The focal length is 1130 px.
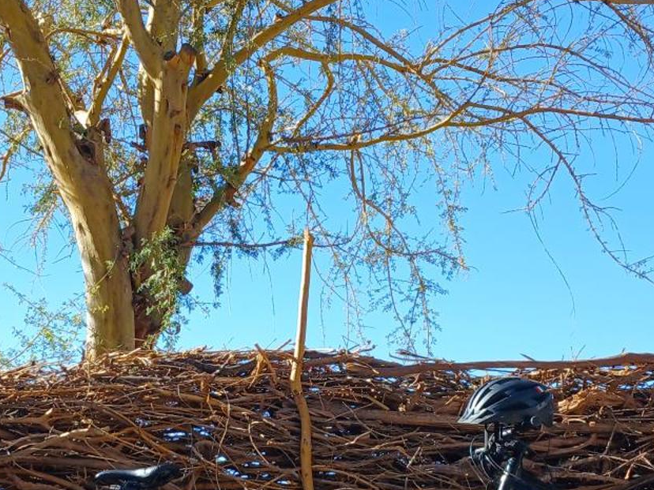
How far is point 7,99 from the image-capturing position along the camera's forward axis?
33.7 feet

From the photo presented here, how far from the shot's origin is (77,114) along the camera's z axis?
1030 cm

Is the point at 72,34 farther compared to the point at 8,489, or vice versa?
the point at 72,34

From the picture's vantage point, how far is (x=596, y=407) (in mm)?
4735

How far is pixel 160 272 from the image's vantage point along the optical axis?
8758 millimetres

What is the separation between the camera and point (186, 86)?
31.7 ft

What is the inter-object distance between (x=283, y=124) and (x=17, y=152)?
2.53 metres

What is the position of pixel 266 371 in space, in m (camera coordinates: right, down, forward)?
(-0.25, 0.53, 4.69)

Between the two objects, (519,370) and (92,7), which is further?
(92,7)

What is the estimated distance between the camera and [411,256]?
1057 centimetres

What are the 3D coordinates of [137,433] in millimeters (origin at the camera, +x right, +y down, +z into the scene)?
(-774, 771, 4572)

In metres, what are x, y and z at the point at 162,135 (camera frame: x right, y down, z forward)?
(-1.36, -0.89, 9.48)

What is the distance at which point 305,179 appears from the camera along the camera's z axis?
10.8m

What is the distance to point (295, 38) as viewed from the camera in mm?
11018

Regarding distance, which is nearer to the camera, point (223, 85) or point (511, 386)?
point (511, 386)

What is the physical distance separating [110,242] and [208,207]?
145 cm

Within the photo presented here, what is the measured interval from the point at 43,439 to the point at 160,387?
51cm

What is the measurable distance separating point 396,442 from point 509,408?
2.10 ft

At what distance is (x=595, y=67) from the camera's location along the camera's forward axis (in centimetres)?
970

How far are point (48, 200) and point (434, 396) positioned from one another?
6512mm

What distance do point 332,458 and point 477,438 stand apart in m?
0.61
